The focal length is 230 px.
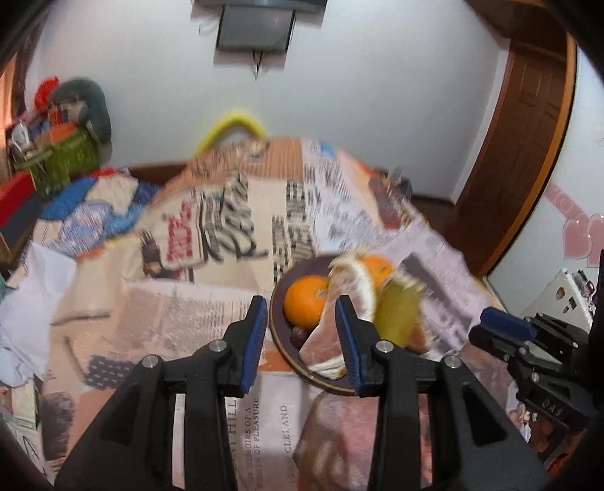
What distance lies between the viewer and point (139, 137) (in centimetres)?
109.0

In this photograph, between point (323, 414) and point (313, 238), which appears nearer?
point (323, 414)

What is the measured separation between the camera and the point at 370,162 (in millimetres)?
1653

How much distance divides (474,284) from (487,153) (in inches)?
79.27

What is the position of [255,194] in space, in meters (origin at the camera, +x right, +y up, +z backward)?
(-0.100, 0.105, -0.483)

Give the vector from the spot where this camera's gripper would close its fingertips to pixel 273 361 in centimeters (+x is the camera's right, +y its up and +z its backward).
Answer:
(-2.8, -8.2, -7.8)

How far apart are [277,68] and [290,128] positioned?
41.5 cm

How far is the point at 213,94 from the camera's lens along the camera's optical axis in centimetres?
108.0

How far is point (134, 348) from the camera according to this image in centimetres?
18.1

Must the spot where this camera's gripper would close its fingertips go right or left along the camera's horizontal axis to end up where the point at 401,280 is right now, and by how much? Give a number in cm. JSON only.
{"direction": "right", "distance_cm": 8.8}

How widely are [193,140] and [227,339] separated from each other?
4.883 feet

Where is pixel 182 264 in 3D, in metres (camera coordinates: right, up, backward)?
(-0.156, -0.026, -0.272)

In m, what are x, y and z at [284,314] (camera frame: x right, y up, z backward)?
(-0.021, -0.077, -0.248)

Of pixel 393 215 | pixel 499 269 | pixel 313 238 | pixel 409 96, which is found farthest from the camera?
pixel 409 96

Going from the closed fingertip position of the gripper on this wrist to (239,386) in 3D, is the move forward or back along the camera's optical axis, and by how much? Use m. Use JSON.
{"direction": "back", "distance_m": 0.066}

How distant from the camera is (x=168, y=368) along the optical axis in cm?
6.5

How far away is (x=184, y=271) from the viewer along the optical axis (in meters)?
0.26

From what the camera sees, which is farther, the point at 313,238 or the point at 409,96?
the point at 409,96

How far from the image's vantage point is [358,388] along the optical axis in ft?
0.22

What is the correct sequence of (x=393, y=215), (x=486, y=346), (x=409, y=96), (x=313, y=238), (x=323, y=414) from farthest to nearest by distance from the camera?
(x=409, y=96), (x=393, y=215), (x=313, y=238), (x=323, y=414), (x=486, y=346)

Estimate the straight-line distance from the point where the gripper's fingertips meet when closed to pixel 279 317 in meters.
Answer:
0.12

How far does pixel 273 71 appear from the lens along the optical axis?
1.07m

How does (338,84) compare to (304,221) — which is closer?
(304,221)

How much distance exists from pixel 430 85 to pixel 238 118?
1414 millimetres

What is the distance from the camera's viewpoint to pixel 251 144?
2.006 ft

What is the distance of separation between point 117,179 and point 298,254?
80.6cm

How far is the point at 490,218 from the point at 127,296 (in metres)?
2.40
